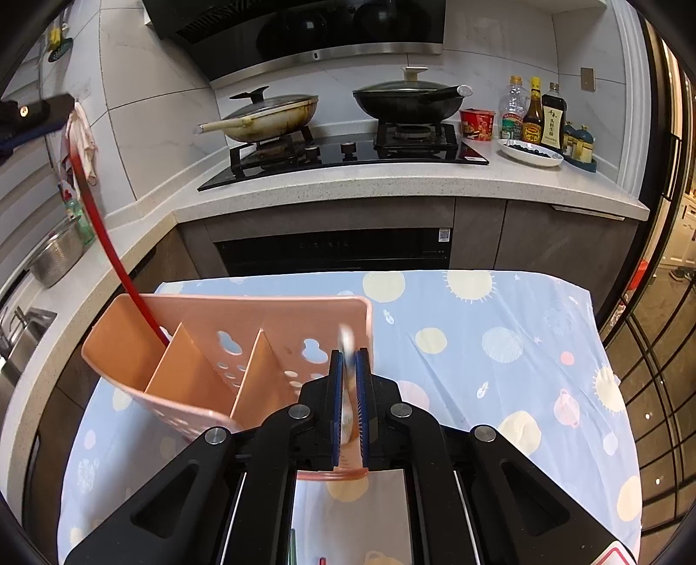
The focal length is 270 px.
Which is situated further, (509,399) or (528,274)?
(528,274)

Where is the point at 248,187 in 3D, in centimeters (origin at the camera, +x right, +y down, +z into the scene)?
(-23.5, -24.3, 55.9)

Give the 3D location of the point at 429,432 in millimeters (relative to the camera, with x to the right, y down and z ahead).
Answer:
(22, 39, 66)

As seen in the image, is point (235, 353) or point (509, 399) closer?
point (235, 353)

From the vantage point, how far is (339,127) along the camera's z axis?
894 millimetres

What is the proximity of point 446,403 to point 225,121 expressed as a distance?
67.0 cm

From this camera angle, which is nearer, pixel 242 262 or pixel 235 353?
pixel 235 353

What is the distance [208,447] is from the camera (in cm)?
5.8

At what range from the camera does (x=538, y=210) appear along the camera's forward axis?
1.557 feet

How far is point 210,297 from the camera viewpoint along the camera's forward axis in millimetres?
137

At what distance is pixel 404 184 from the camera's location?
1.584 feet

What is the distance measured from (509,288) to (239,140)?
77.9 centimetres

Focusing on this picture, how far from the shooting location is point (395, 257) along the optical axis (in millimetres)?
619

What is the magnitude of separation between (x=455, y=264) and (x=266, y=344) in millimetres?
564

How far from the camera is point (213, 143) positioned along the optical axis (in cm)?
88.2

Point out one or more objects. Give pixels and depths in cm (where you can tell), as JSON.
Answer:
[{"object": "silver utensil", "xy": [347, 343]}, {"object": "red utensil", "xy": [96, 226]}, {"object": "pink plastic utensil holder", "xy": [226, 348], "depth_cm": 16.3}]

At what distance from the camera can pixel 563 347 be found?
0.233 m

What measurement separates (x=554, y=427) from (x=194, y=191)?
89.4 centimetres
